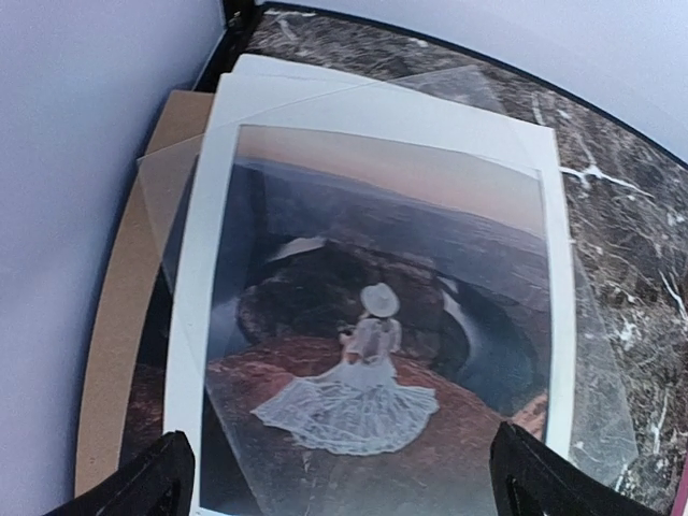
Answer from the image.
Next: the spot at pixel 160,476 or the spot at pixel 301,387, which is closer to the camera?

the spot at pixel 160,476

the depth at the spot at pixel 111,286?

roughly 22.5 cm

Depth-wise, the spot at pixel 188,243 or the spot at pixel 605,98: which comes first?

the spot at pixel 188,243

From the camera, how far is the spot at pixel 116,53?

roughly 18.1 cm

Quick one: depth of the spot at pixel 56,430?

roughly 18.5 cm

Can you measure the spot at pixel 116,53 to the spot at pixel 605,98?

roughly 48.2 cm

